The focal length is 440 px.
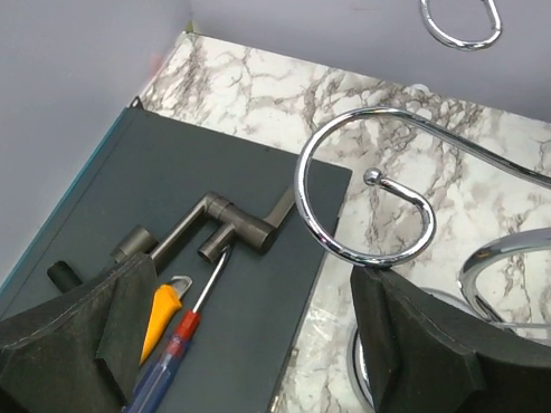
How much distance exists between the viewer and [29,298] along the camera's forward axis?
0.420 meters

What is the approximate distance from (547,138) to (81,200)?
0.567 meters

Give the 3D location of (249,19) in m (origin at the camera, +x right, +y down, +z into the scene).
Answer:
(-0.038, -0.279, 0.653)

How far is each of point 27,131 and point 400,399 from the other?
46.0 cm

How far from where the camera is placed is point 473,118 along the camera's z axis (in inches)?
22.49

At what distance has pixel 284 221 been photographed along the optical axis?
455 mm

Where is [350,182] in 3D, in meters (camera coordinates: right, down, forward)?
(0.090, -0.029, 0.529)

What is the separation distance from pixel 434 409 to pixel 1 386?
0.240 ft

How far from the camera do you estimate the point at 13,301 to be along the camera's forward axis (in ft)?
1.380

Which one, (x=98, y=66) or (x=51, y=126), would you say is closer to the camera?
(x=51, y=126)

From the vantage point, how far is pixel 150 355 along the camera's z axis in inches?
15.18

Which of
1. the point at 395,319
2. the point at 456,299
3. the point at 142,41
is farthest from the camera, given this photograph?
the point at 142,41

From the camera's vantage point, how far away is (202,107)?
0.593 m

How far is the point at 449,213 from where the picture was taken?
50.5 cm

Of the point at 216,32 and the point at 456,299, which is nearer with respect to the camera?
the point at 456,299

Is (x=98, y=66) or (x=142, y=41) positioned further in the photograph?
(x=142, y=41)

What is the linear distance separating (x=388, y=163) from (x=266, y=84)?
8.01 inches

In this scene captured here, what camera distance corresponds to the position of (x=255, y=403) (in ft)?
1.224

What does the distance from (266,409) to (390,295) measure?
30.5 centimetres

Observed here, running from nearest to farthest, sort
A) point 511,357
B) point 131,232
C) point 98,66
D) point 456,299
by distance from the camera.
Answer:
point 511,357, point 131,232, point 456,299, point 98,66

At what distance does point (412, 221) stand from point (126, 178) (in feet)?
1.073

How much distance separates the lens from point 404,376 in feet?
0.322

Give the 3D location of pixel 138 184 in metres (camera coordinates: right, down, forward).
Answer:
(-0.152, -0.024, 0.483)
